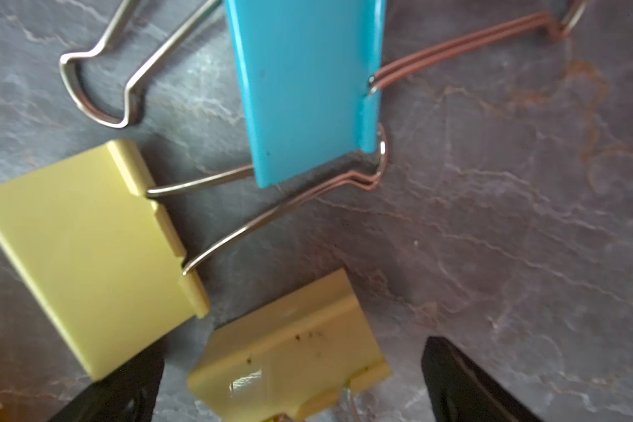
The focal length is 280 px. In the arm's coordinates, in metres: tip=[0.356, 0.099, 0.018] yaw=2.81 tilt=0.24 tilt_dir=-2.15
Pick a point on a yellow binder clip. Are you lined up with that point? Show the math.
Yellow binder clip: pixel (298, 355)
Where the gripper would land: (290, 358)
Offset right in the image ≈ 0.001 m
Offset up in the image ≈ 0.011 m
Image right, in the arm's axes = (cos(yaw), sin(yaw)) = (cos(2.81), sin(2.81)) = (-0.946, 0.326)
Image up, in the arm's axes = (-sin(yaw), cos(yaw)) = (-0.326, -0.946)
Move = offset right × image right + offset up × image up = 0.001 × (-0.946, 0.326) + 0.011 × (-0.326, -0.946) = (-0.005, -0.010) m
Goal = tip + move = (0.356, 0.099) + (-0.005, -0.010) = (0.351, 0.089) m
Distance to move = √((-0.005)² + (-0.010)²) = 0.011 m
Lined up (within 0.02 m)? 0.011 < 0.02, so yes
